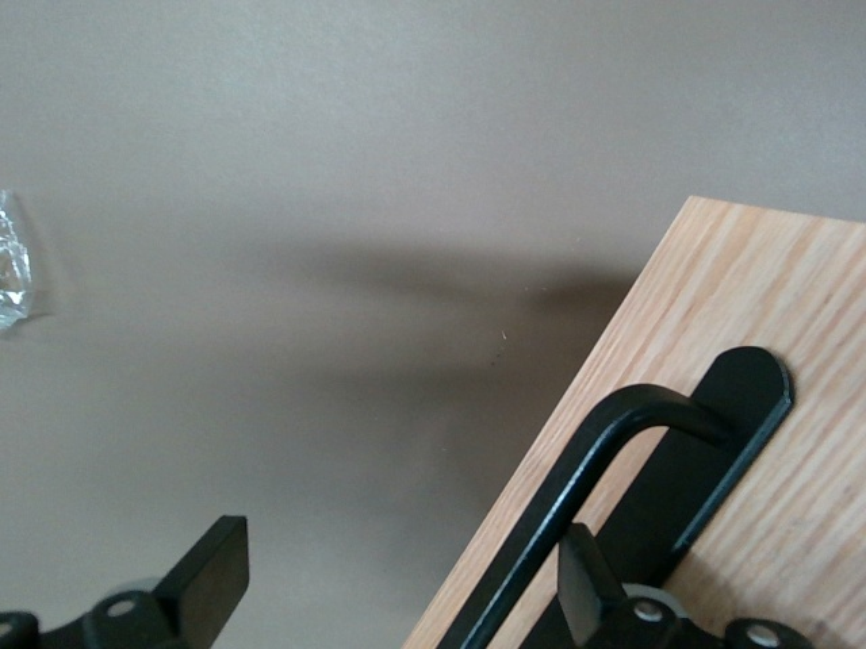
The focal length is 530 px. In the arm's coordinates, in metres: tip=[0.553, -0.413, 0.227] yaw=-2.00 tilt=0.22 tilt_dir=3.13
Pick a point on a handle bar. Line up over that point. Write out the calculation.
Handle bar: pixel (567, 502)
Where the gripper would land: (388, 292)
Offset right in the picture ≈ 0.043 m
Offset up in the picture ≈ 0.020 m (measured parallel to the ground, though from here the point appears below the landing spot)
Picture right, in the arm's axes = (cos(yaw), sin(yaw)) = (cos(-2.00), sin(-2.00)) = (-0.416, -0.909)
Picture up, in the arm's axes = (-sin(yaw), cos(yaw)) = (0.909, -0.416)
Move = offset right * picture right + offset up * picture up = 0.043 * (-0.416, -0.909) + 0.020 * (0.909, -0.416) = (0.000, -0.047) m
New position = tip + move = (0.553, -0.413) + (0.000, -0.047) = (0.553, -0.460) m
Length of the move = sqrt(0.000^2 + (-0.047)^2) = 0.047 m
Lined up before the move (within 0.02 m)? 0.047 >= 0.02, so no
